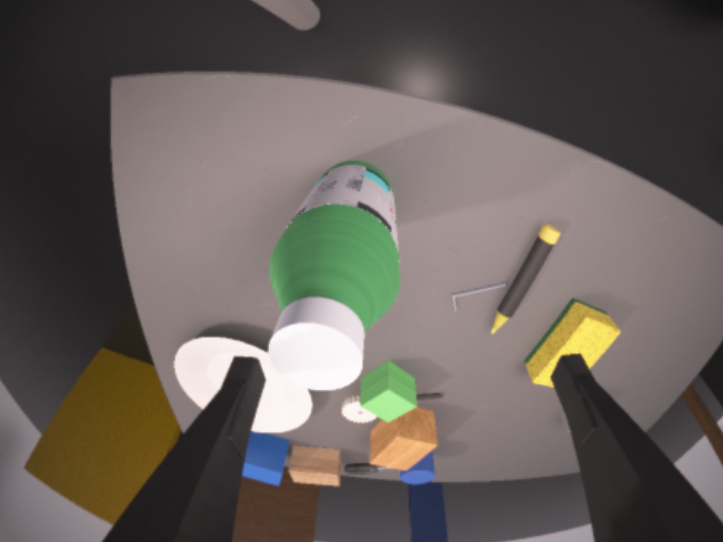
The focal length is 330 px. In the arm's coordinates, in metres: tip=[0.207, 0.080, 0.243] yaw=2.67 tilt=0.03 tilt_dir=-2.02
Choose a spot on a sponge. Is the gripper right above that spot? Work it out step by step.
Sponge: pixel (571, 338)
Spot straight below the gripper: (397, 204)
Gap right in the image ≈ 0.160 m
Gap up in the image ≈ -0.105 m
Image right, in the arm's axes = (cos(yaw), sin(yaw)) = (cos(2.67), sin(2.67)) = (-0.891, 0.454)
Image up, in the arm's axes = (-sin(yaw), cos(yaw)) = (-0.454, -0.891)
Move = gap right · image right + gap up · image up = 0.160 · (-0.891, 0.454) + (-0.105) · (-0.454, -0.891) = (-0.095, 0.166) m
Target = tip + move = (0.207, 0.080) + (-0.095, 0.166) = (0.112, 0.246) m
Length of the move = √((-0.095)² + 0.166²) = 0.191 m
Lined up (within 0.02 m)? 0.191 ≥ 0.02, so no
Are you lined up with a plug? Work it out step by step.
Plug: pixel (430, 396)
Spot straight below the gripper: (397, 204)
Gap right in the image ≈ 0.041 m
Gap up in the image ≈ -0.208 m
Image right, in the arm's axes = (cos(yaw), sin(yaw)) = (cos(2.67), sin(2.67)) = (-0.891, 0.454)
Image up, in the arm's axes = (-sin(yaw), cos(yaw)) = (-0.454, -0.891)
Move = gap right · image right + gap up · image up = 0.041 · (-0.891, 0.454) + (-0.208) · (-0.454, -0.891) = (0.058, 0.204) m
Target = tip + move = (0.207, 0.080) + (0.058, 0.204) = (0.265, 0.284) m
Length of the move = √(0.058² + 0.204²) = 0.212 m
Lined up (within 0.02 m)? 0.212 ≥ 0.02, so no
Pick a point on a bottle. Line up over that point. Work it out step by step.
Bottle: pixel (333, 273)
Spot straight below the gripper: (397, 204)
Gap right in the image ≈ -0.027 m
Gap up in the image ≈ 0.021 m (measured in the arm's xy plane; from this camera angle, the point appears below the landing spot)
Image right, in the arm's axes = (cos(yaw), sin(yaw)) = (cos(2.67), sin(2.67)) = (-0.891, 0.454)
Image up, in the arm's axes = (-sin(yaw), cos(yaw)) = (-0.454, -0.891)
Move = gap right · image right + gap up · image up = -0.027 · (-0.891, 0.454) + 0.021 · (-0.454, -0.891) = (0.015, -0.031) m
Target = tip + move = (0.207, 0.080) + (0.015, -0.031) = (0.222, 0.049) m
Length of the move = √(0.015² + (-0.031)²) = 0.034 m
Lined up to begin with (within 0.02 m)? 0.034 ≥ 0.02, so no
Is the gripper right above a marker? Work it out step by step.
Marker: pixel (526, 275)
Spot straight below the gripper: (397, 204)
Gap right in the image ≈ 0.104 m
Gap up in the image ≈ -0.050 m
Image right, in the arm's axes = (cos(yaw), sin(yaw)) = (cos(2.67), sin(2.67)) = (-0.891, 0.454)
Image up, in the arm's axes = (-sin(yaw), cos(yaw)) = (-0.454, -0.891)
Move = gap right · image right + gap up · image up = 0.104 · (-0.891, 0.454) + (-0.050) · (-0.454, -0.891) = (-0.070, 0.092) m
Target = tip + move = (0.207, 0.080) + (-0.070, 0.092) = (0.137, 0.172) m
Length of the move = √((-0.070)² + 0.092²) = 0.116 m
Lined up (within 0.02 m)? 0.116 ≥ 0.02, so no
